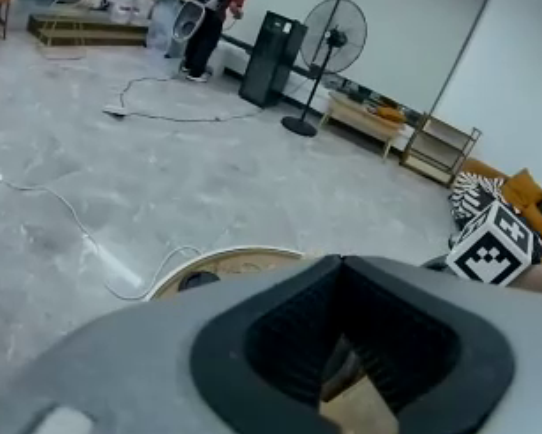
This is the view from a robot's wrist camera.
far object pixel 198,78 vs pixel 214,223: Pixel 198,78.
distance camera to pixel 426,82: 263 centimeters.
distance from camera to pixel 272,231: 151 centimeters.
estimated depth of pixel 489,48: 195 centimeters.
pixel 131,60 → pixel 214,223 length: 260 centimeters.
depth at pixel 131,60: 273 centimeters.
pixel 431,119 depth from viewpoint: 267 centimeters.
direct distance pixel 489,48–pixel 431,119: 116 centimeters.
